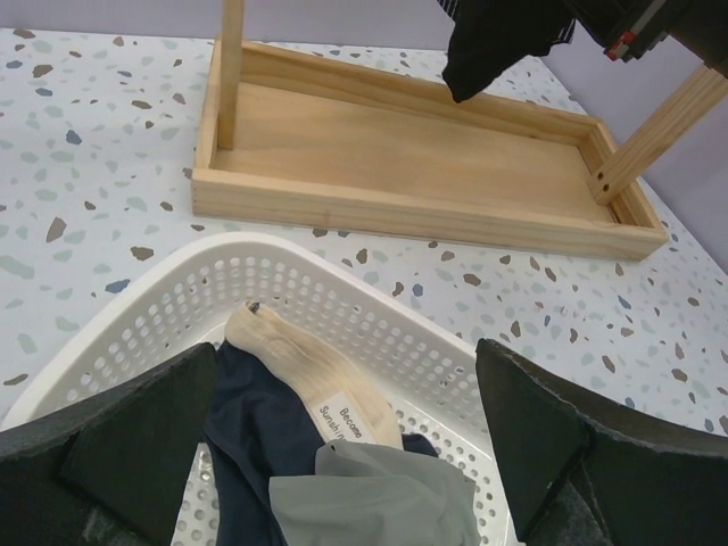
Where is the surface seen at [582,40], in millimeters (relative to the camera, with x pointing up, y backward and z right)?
(425, -789, 381)

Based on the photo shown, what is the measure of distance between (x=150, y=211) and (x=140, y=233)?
0.094ft

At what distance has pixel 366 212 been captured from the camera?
0.454 m

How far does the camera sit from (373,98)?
59.6 centimetres

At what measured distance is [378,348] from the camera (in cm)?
36.7

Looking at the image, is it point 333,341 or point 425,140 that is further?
point 425,140

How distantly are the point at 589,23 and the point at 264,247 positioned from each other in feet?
0.936

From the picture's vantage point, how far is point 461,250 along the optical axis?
514mm

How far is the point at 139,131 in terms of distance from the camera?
47.2 centimetres

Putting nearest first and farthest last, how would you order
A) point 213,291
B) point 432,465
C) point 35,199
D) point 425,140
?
point 432,465 → point 213,291 → point 35,199 → point 425,140

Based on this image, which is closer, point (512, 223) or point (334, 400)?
point (334, 400)

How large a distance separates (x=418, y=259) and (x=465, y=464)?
21.3cm

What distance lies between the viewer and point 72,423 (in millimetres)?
83

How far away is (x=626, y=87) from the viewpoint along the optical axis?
738 millimetres

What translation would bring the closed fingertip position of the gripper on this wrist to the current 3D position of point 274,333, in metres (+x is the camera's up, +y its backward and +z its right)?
(-0.018, -0.183, -0.064)

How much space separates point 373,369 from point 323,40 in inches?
20.67

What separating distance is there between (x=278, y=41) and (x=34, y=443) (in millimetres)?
678

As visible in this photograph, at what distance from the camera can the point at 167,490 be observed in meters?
0.111

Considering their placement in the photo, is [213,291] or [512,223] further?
[512,223]

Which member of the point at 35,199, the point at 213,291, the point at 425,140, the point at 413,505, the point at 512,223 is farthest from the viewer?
the point at 425,140

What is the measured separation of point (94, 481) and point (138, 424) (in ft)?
0.054

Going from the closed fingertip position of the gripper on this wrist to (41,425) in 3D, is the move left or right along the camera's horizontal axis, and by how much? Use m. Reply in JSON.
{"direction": "left", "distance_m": 0.054}

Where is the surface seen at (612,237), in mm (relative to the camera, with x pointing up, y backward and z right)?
(48, -539, 296)

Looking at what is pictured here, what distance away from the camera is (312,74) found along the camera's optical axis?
21.98 inches

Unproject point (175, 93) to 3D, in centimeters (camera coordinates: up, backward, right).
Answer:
(21.5, -51.8, -23.0)

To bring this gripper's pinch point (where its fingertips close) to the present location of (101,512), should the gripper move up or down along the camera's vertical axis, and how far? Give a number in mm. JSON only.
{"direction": "down", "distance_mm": 20}

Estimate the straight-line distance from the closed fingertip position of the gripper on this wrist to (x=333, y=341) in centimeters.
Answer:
23.6
